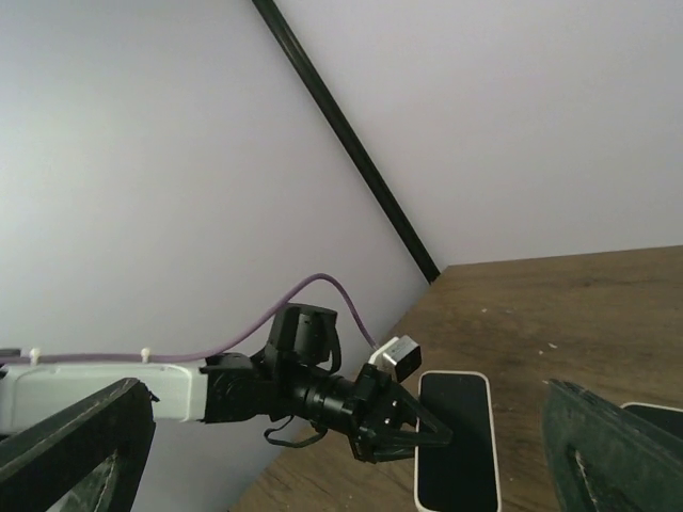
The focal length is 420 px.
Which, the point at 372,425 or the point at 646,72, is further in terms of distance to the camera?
the point at 646,72

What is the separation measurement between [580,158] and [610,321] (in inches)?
10.22

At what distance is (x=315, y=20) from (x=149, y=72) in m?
0.348

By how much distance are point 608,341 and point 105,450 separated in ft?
2.063

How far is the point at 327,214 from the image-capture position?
3.113ft

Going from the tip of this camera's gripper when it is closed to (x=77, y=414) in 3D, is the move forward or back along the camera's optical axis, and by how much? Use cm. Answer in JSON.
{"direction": "back", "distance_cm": 2.2}

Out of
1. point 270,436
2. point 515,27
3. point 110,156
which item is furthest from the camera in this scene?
point 270,436

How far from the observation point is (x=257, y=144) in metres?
0.869

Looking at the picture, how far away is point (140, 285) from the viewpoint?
0.735m

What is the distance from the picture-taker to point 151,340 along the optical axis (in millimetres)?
739

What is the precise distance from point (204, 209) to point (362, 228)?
372mm

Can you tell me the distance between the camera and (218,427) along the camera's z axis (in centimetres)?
77.1

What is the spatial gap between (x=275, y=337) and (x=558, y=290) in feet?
1.661

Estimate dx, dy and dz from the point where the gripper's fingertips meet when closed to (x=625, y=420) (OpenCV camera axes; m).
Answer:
(0.049, -0.005, -0.023)

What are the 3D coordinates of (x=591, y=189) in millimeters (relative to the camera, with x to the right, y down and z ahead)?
(412, -109, 674)

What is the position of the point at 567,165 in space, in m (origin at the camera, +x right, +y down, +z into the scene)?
(0.374, -0.148, 0.678)

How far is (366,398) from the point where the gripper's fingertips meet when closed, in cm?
34.3

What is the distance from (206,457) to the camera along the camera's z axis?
0.758 metres

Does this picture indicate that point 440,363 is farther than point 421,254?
No

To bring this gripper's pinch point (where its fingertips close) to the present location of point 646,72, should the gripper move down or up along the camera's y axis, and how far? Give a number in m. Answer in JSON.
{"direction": "up", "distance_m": 0.272}

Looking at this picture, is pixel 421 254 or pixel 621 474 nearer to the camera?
pixel 621 474

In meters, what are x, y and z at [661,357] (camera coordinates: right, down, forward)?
(0.382, 0.121, 0.489)

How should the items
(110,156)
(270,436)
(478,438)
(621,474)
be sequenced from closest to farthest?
1. (621,474)
2. (478,438)
3. (110,156)
4. (270,436)

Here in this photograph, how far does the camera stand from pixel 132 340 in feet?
2.375

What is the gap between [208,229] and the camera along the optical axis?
31.68 inches

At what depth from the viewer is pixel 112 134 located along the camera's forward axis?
72.5 cm

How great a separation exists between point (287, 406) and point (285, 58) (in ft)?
2.516
